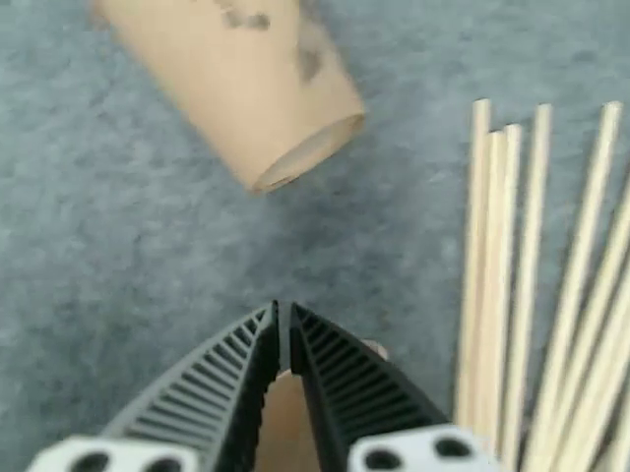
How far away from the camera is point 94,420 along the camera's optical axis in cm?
14.6

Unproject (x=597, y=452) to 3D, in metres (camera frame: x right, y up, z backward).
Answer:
(0.096, -0.073, -0.146)

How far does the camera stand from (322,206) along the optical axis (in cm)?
15.9

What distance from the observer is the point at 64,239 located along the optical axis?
15.3 centimetres

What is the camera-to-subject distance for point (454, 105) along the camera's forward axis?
0.162 meters

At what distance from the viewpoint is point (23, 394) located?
14.7cm

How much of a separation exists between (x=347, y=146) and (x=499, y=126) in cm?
5.6

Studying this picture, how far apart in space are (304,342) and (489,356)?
76 mm

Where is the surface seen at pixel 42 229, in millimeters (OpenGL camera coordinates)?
(-89, 1, -153)

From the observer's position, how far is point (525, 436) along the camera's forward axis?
0.150m

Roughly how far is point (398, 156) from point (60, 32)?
0.425 feet

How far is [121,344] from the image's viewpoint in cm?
15.0

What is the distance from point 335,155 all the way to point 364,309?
0.182 feet

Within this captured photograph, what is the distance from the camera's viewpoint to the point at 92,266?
153 mm
